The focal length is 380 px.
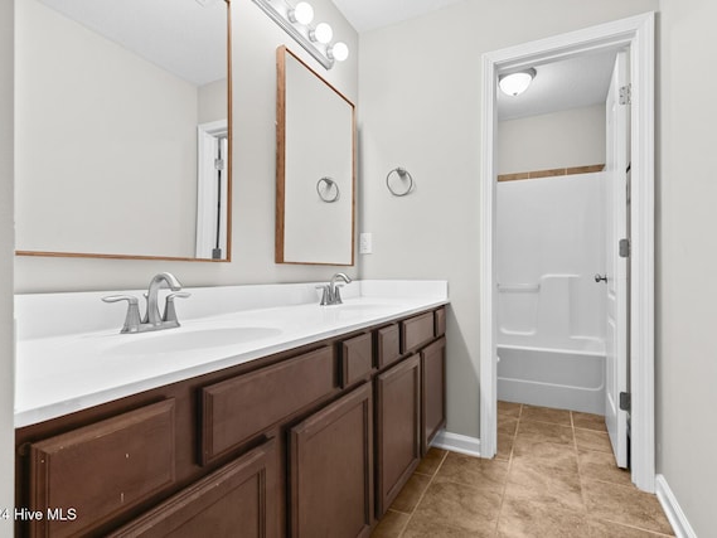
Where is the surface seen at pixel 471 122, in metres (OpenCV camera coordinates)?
(0.59, -0.75, 1.93)

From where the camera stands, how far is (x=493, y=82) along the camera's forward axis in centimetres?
189

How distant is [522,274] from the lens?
125 inches

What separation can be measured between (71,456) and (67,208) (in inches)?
29.7

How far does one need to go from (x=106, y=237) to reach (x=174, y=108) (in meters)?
0.48

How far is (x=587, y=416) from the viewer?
2.43 metres

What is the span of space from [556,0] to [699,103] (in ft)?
3.07

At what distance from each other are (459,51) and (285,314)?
64.9 inches

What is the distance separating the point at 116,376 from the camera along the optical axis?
0.55m

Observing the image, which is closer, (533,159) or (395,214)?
(395,214)

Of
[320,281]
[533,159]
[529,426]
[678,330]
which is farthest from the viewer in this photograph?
[533,159]

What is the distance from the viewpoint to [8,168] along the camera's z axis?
405 mm

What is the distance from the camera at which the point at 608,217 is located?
2.11 meters

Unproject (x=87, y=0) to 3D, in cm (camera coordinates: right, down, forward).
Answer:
(-72, -71, 102)

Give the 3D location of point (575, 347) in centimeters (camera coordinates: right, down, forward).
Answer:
(172, 62, 295)

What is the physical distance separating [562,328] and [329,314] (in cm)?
241

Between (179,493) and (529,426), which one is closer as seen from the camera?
(179,493)

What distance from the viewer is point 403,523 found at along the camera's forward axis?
4.59 ft

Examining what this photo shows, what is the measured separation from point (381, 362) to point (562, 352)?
1.92 metres

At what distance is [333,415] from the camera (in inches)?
39.3

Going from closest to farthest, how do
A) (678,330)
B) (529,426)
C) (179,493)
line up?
1. (179,493)
2. (678,330)
3. (529,426)

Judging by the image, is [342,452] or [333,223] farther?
[333,223]

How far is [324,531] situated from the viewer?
967 mm
